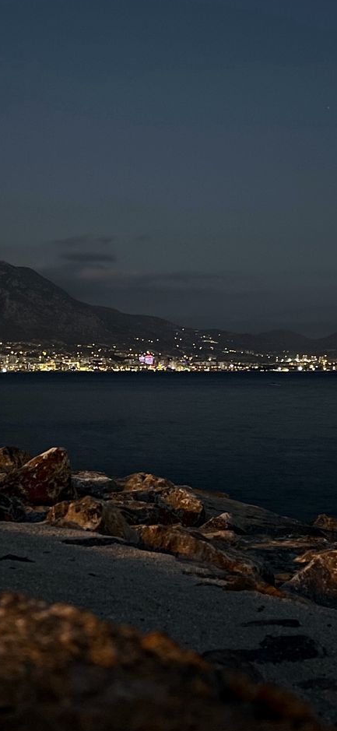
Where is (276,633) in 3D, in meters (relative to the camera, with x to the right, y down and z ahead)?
(1.16, 2.87, 7.13)

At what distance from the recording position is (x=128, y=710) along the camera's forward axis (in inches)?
139

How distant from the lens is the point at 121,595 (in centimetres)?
783

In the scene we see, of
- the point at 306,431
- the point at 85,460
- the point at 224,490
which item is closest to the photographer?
the point at 224,490

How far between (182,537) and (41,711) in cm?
887

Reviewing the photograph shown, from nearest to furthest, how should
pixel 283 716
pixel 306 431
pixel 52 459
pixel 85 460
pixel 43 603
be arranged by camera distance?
pixel 283 716 < pixel 43 603 < pixel 52 459 < pixel 85 460 < pixel 306 431

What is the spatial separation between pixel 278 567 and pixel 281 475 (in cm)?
2317

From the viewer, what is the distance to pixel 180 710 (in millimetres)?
3510

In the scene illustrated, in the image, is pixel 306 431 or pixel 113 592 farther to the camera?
pixel 306 431

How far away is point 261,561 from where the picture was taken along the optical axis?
13570mm

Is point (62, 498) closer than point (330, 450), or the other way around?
point (62, 498)

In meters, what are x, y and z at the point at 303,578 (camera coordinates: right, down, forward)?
(2.30, 3.66, 11.45)

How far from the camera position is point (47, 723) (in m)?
3.40

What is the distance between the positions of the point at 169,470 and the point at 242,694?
119ft

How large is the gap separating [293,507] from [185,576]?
806 inches

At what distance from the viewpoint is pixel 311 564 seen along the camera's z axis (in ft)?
38.6

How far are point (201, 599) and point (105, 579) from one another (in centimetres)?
131

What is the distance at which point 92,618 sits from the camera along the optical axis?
4806 mm

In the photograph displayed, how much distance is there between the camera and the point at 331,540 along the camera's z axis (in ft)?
63.0

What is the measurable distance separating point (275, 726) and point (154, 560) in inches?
287

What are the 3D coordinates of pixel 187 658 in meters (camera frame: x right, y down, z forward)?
(0.12, 1.87, 4.23)

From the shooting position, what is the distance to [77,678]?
391cm

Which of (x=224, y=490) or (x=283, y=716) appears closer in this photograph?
(x=283, y=716)
